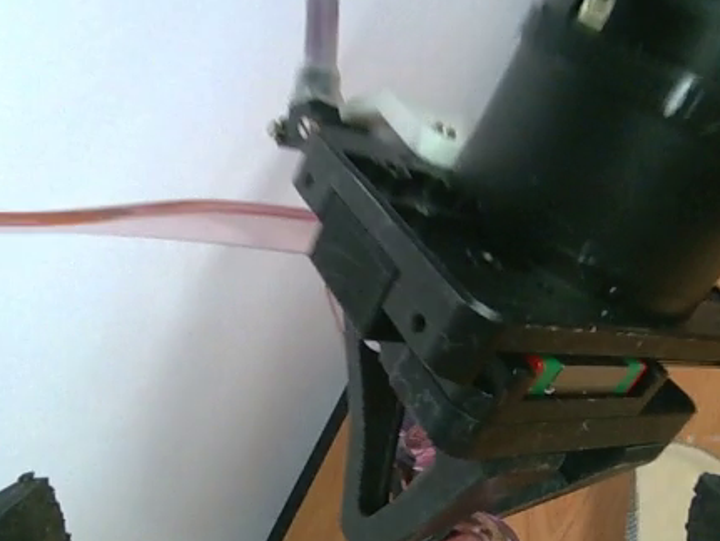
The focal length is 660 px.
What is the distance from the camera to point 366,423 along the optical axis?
16.1 cm

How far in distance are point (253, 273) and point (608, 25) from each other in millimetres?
424

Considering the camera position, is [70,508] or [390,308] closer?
[390,308]

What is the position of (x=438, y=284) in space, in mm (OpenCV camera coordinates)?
(11, 2, 92)

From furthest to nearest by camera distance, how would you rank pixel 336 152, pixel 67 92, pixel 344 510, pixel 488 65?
pixel 488 65 → pixel 67 92 → pixel 344 510 → pixel 336 152

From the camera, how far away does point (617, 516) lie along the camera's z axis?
0.363m

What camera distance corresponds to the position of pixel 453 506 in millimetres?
129

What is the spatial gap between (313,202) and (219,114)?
0.382 metres

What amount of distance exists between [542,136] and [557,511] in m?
0.334

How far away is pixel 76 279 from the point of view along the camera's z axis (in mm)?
412

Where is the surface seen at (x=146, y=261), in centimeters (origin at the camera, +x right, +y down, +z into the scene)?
(-14.5, -0.6, 44.5)

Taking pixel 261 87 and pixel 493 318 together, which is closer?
pixel 493 318

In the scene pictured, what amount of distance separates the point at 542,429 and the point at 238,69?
437 mm

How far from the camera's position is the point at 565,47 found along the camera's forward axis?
4.18 inches

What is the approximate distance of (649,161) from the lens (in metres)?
0.102

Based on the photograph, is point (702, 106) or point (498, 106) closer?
point (702, 106)

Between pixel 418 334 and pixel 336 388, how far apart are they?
1.598 feet

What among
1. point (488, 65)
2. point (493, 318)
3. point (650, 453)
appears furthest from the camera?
point (488, 65)

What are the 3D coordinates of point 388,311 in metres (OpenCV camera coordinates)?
(0.004, 0.006, 0.103)

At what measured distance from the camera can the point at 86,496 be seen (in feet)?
1.387

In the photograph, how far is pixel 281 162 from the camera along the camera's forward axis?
0.519 metres

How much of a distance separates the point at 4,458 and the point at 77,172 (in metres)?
0.179

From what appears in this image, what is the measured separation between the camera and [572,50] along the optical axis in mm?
105
